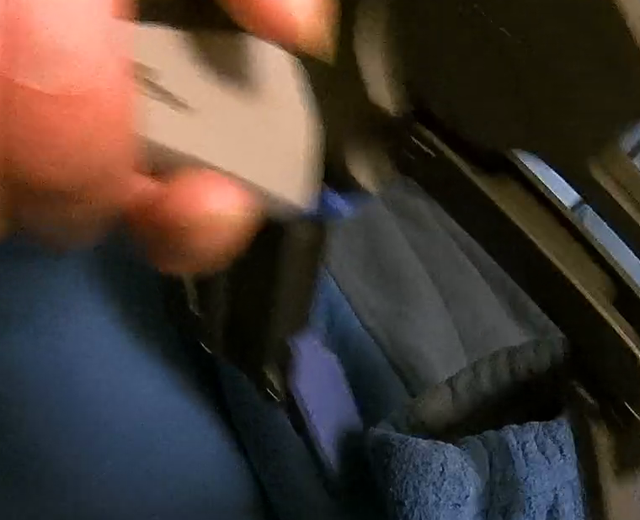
**Question:** Camera distance of the surface at (207, 381)?
a) 0.247 m
b) 0.525 m
**Answer:** a) 0.247 m

**Question:** Which is farther from the spot the photo was taken from, the surface at (64, 504) or the surface at (125, 453)?
a) the surface at (125, 453)
b) the surface at (64, 504)
**Answer:** a) the surface at (125, 453)

**Question:** How far away from the viewer does the surface at (18, 413) sit?
a) 0.189 m
b) 0.088 m
**Answer:** a) 0.189 m

